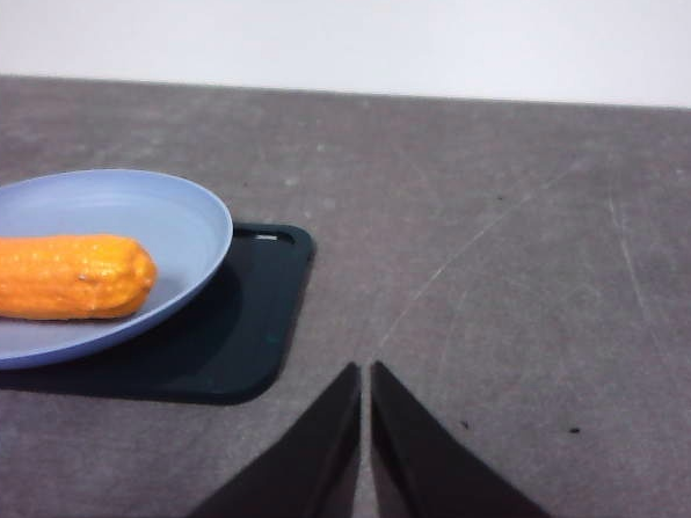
Please report the distance between the lens and the plate at (157, 213). (Unit: mm) Just the number. Answer: 390
what is distance of the corn at (65, 278) to the camera
(Unit: mm) Just the number. Answer: 276
Please report the distance between the lens and the spot at (304, 423). (Unit: mm) Just the number. Answer: 91
What is the Euclidean distance between the plate at (157, 213) and the corn at (65, 278) in mm? Just the number. Answer: 123
Can you tell how far the spot at (463, 12) is from the camera in mm? Just the number. Answer: 641
Measure the spot at (284, 37) to the spot at (125, 166), straight line. (Unit: mm) Just the number. Answer: 298
Give me the range from the camera to the spot at (130, 1). (Unit: mm) Just the number. Answer: 666
